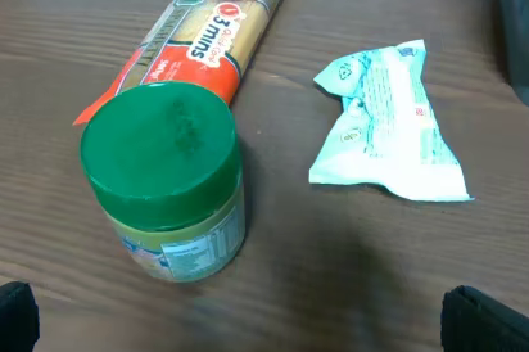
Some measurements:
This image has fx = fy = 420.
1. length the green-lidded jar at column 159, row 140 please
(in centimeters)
9.7 cm.
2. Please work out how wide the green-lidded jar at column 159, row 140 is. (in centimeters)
5.9 cm.
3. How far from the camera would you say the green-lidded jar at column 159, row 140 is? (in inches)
6.7 in.
